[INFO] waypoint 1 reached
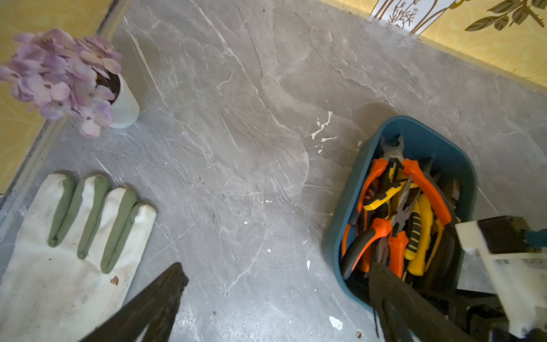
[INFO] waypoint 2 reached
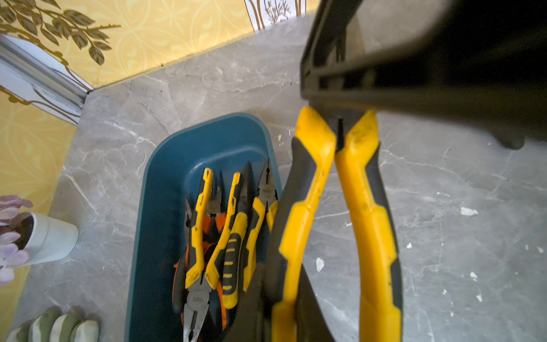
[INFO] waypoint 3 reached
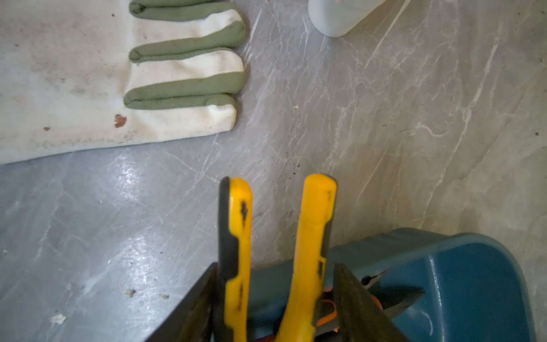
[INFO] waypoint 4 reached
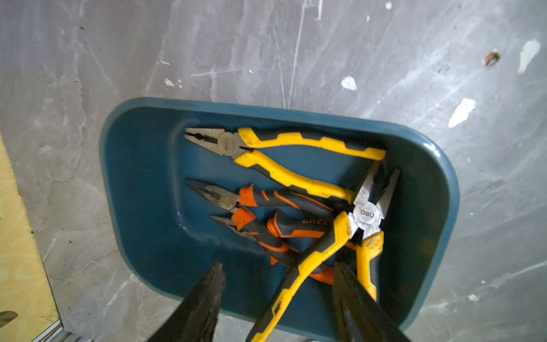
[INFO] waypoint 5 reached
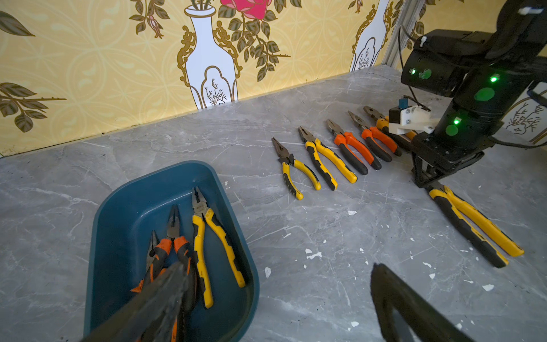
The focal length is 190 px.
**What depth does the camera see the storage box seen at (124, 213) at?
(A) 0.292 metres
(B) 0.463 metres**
(A)

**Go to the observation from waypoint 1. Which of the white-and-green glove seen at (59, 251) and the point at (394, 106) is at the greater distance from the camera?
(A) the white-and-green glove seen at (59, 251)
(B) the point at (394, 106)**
(B)

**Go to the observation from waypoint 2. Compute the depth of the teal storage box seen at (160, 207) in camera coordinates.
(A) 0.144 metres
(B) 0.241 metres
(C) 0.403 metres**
(B)

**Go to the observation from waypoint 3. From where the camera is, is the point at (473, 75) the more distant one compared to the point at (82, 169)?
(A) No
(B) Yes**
(B)

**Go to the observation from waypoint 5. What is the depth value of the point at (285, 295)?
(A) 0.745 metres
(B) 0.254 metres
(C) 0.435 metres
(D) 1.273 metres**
(B)

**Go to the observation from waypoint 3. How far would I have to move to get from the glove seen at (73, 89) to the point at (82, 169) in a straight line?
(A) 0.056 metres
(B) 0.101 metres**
(A)

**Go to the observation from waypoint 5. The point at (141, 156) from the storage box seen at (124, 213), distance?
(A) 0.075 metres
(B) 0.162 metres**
(B)

